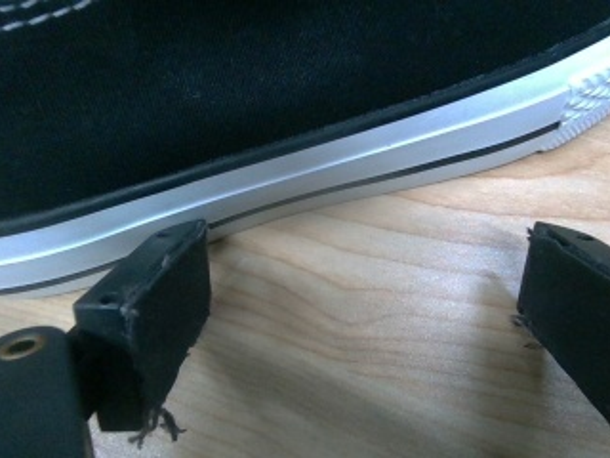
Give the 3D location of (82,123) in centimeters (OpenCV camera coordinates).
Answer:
(-3.8, -1.8, 7.3)

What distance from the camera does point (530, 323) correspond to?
8.9 cm

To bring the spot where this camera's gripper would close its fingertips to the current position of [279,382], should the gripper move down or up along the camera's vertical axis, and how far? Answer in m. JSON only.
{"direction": "down", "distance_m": 0.028}

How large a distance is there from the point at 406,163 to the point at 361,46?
31 millimetres

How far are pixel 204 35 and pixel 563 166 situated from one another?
0.338 feet

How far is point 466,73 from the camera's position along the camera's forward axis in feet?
0.29

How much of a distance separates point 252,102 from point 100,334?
0.05 metres

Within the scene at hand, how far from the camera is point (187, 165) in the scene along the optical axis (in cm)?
8.3

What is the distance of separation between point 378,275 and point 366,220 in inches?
0.63

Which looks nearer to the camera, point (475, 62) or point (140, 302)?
point (140, 302)

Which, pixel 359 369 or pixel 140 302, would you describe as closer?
pixel 140 302

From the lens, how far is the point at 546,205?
0.11m

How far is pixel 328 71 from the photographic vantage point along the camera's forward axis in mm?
83

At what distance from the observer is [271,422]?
9.0 centimetres

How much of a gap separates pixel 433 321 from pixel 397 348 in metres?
0.01

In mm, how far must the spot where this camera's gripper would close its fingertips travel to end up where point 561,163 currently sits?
66

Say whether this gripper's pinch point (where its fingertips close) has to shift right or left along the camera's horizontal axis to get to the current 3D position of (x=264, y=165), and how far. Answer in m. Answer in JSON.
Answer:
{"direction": "left", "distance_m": 0.022}

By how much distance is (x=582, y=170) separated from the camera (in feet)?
0.38

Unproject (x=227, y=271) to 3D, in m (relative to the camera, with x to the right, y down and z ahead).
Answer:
(-0.020, 0.011, 0.107)

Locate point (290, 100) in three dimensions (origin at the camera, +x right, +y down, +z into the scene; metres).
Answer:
(-0.003, -0.026, 0.083)

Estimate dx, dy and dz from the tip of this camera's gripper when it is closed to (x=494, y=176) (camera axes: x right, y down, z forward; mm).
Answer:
(40, -21, 4)

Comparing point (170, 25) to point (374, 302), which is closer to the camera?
point (170, 25)

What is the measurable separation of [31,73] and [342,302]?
0.08 meters

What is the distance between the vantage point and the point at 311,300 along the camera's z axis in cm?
10.2

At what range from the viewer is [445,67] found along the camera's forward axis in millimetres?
88
